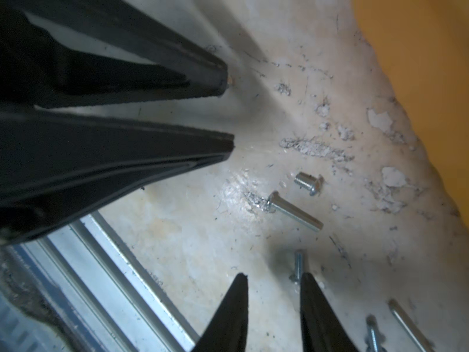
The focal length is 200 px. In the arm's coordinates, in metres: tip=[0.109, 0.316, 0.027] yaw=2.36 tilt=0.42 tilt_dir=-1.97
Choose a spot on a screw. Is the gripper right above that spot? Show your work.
Screw: at (276, 202)
Going straight down, the gripper lands at: (269, 262)
Offset right in the picture ≈ 0.004 m
Offset up in the picture ≈ 0.035 m
Picture right, in the arm's axes = (cos(yaw), sin(yaw)) = (cos(2.36), sin(2.36)) = (-0.710, 0.704)
Picture up, in the arm's axes = (-sin(yaw), cos(yaw)) = (-0.704, -0.710)
Move = offset right × picture right + offset up × picture up = 0.004 × (-0.710, 0.704) + 0.035 × (-0.704, -0.710) = (-0.027, -0.022) m
New position = tip + move = (0.109, 0.316) + (-0.027, -0.022) = (0.082, 0.294) m
Distance to move = √((-0.027)² + (-0.022)²) = 0.035 m
Lined up (within 0.02 m)? 0.035 ≥ 0.02, so no
